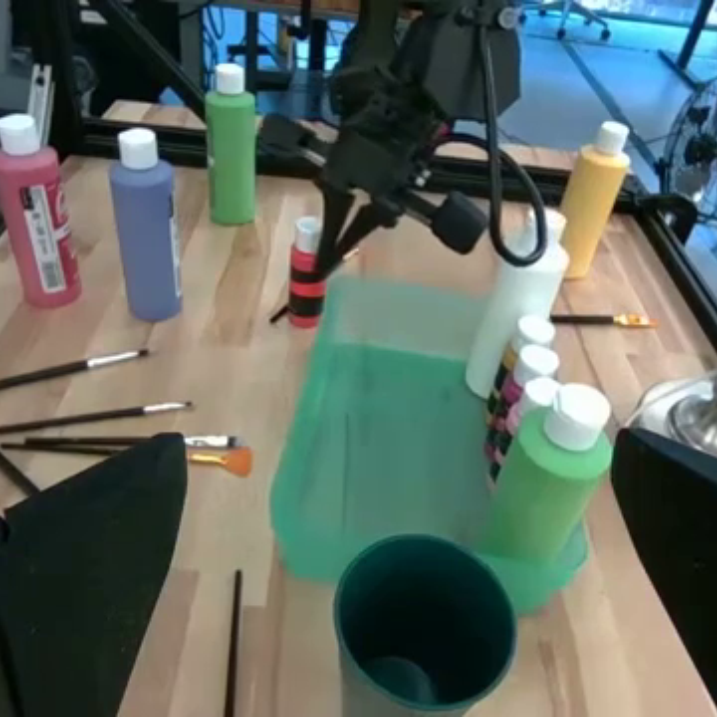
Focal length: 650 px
Prompt: If the camera's view of one object were obstructed by the other after lining them up, which would be getting obstructed, the white bottle near (x=512, y=299) or the green bottle near (x=548, y=475)?
Response: the white bottle

Prompt: Suppose a grasp at the current spot misses the green bottle near (x=548, y=475). Seen from the camera, which side of the green bottle near (x=548, y=475) did the empty grasp land on, left or right?
Response: left

Prompt: If this photo were printed on thin paper, held up to a light and viewed from the back, on which side would the green bottle near (x=548, y=475) be: left or right?
Response: left

Prompt: Scrolling through this picture from its lower end, which of the white bottle near (x=512, y=299) or the green bottle near (x=548, y=475) do you come across first?
Response: the green bottle

Prompt: Would the white bottle near (x=512, y=299) be in the half of this photo touching the neighbouring image if the neighbour went on the left?
Response: no

Prompt: To bring the camera into contact with one of the green bottle near (x=548, y=475) or the white bottle near (x=512, y=299), which needs more travel?
Response: the white bottle

